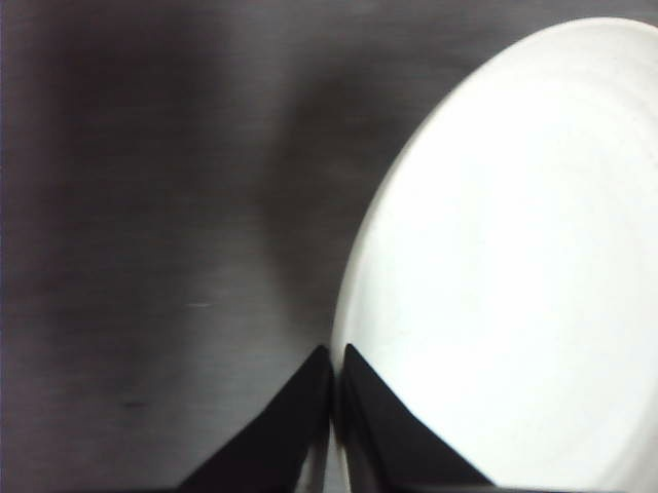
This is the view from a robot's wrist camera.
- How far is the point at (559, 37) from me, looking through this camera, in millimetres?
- 140 mm
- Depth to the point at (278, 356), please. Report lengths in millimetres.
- 224 mm
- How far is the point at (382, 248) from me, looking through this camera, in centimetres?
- 13.5 cm
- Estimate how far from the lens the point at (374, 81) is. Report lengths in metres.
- 0.257 m
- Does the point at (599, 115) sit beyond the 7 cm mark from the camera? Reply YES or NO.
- YES
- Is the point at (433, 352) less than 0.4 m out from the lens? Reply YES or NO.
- YES
